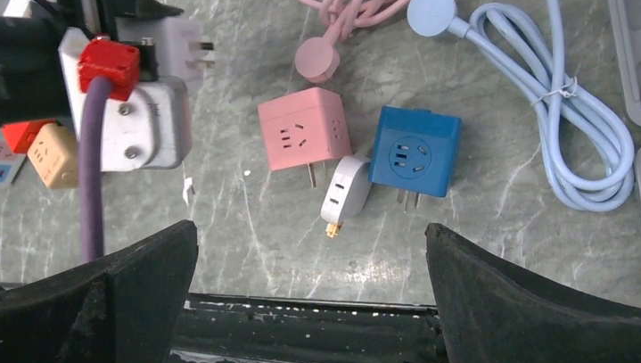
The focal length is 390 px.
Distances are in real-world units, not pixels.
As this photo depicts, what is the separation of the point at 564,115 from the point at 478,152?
0.223ft

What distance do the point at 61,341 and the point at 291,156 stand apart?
255mm

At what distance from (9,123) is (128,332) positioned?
7.14 inches

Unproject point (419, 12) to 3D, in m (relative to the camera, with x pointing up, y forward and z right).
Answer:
(0.130, 0.297, 0.077)

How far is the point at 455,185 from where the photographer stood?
33.1 centimetres

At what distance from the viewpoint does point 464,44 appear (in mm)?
318

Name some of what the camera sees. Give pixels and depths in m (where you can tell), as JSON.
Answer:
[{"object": "small white charger", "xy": [344, 186], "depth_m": 0.300}, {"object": "pink cube adapter", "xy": [305, 138], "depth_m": 0.316}, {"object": "coiled light blue cable", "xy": [563, 119]}, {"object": "blue cube adapter", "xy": [414, 151], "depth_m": 0.283}]

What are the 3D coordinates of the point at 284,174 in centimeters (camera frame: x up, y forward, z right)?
(0.7, 39.3, -3.6)

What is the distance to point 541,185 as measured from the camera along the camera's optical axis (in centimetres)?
30.6

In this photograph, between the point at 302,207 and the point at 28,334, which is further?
the point at 302,207

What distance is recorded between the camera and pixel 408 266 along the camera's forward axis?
353 millimetres

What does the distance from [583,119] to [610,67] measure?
50mm

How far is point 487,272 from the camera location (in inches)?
3.64

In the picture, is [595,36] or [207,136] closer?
[595,36]

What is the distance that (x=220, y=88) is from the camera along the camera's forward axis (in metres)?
0.413

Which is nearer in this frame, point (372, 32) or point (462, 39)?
point (462, 39)

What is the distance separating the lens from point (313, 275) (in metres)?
0.390

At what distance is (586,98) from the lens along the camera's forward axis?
264mm
